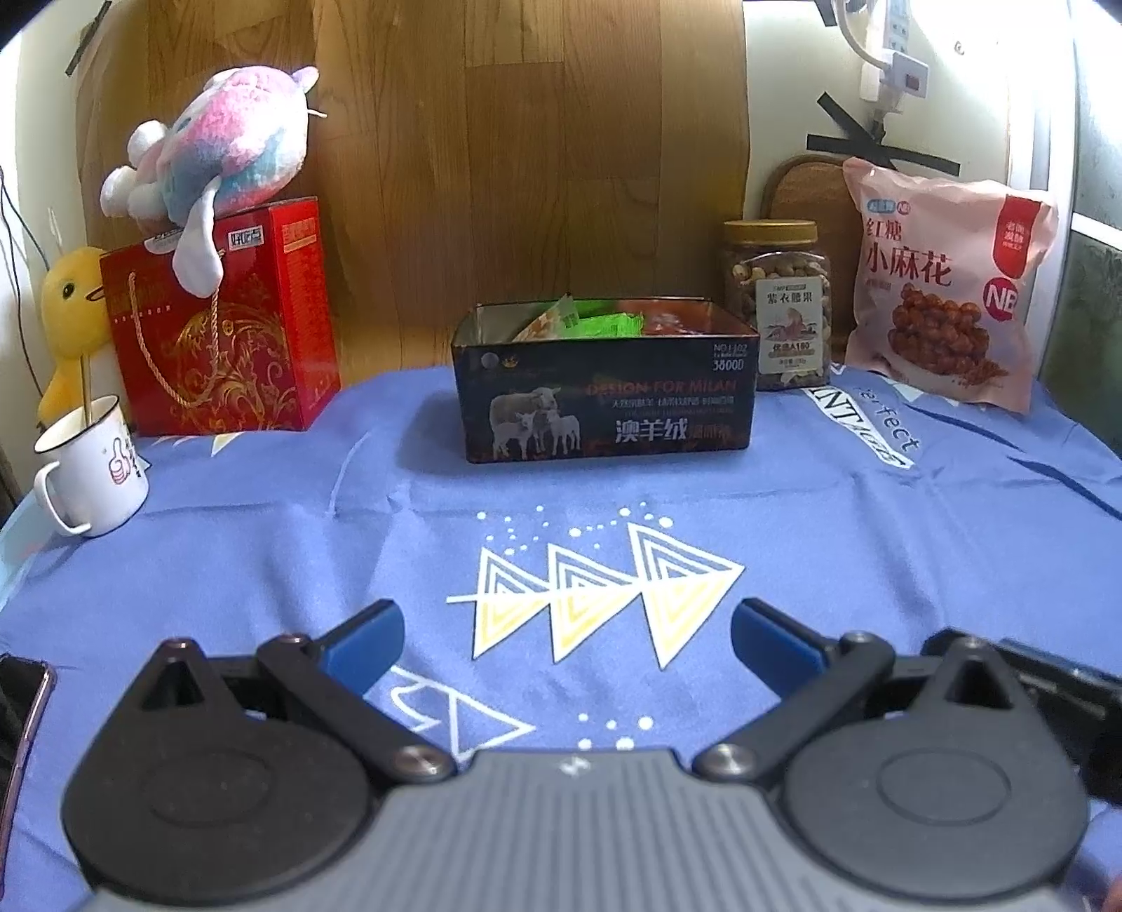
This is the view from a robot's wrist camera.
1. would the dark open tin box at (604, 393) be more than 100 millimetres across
yes
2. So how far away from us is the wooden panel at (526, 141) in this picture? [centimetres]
40.5 centimetres
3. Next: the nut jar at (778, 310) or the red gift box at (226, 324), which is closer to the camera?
the red gift box
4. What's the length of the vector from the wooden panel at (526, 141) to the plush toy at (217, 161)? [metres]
0.273 metres
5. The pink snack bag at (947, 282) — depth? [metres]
0.376 metres
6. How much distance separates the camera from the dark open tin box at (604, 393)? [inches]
13.2 inches
